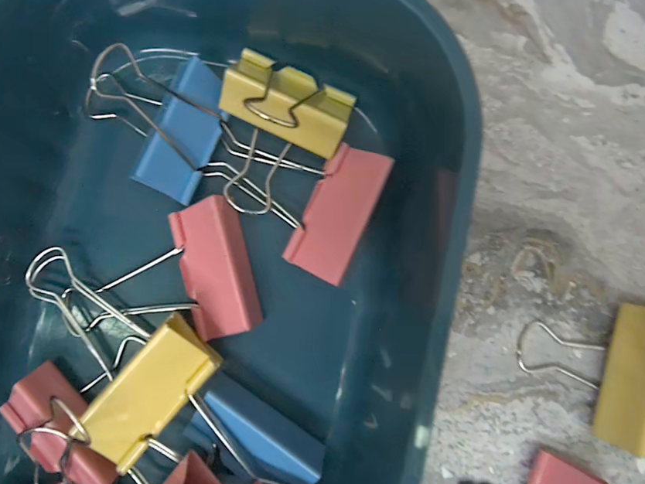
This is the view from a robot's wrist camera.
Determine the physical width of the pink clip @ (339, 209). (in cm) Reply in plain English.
It measures about 2.5 cm.
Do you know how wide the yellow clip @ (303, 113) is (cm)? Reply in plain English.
Approximately 2.7 cm.
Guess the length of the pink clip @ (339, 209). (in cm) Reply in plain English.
It measures roughly 5.0 cm.
